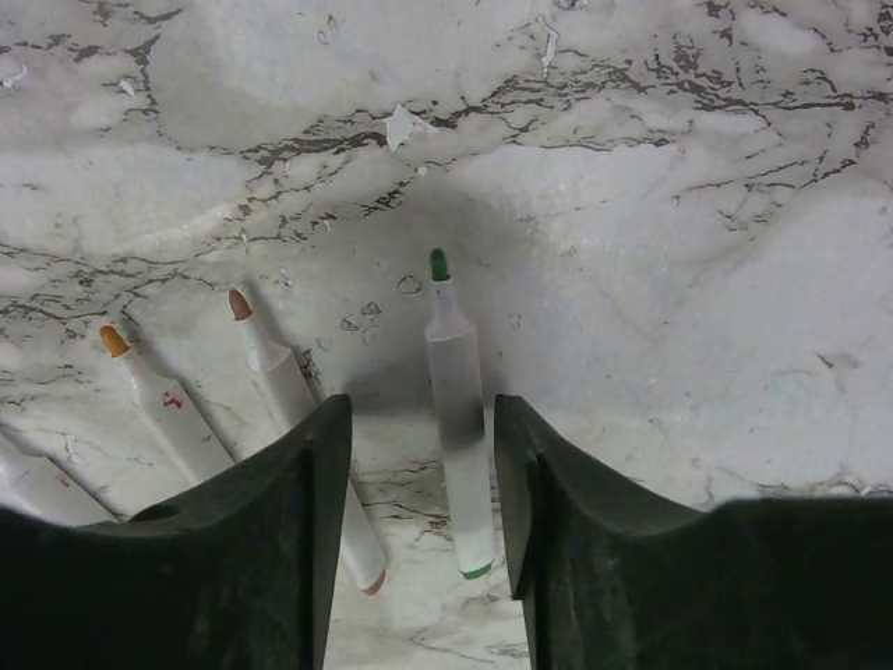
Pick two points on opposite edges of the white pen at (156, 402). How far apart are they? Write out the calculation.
Physical span ≈ 1.2 cm
Edge pixels: (139, 415), (180, 386)
Apparent span = √((180 − 139)² + (415 − 386)²) = 50 px
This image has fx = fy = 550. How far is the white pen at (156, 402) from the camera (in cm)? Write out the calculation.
Depth = focal length × physical span / apparent span = 550 × 1.2 / 50 = 13.2 cm
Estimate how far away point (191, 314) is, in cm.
13.7
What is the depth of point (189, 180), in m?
0.121
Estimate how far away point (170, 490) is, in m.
0.168
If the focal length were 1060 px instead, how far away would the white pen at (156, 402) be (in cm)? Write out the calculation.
Depth = focal length × physical span / apparent span = 1060 × 1.2 / 50 = 25.4 cm
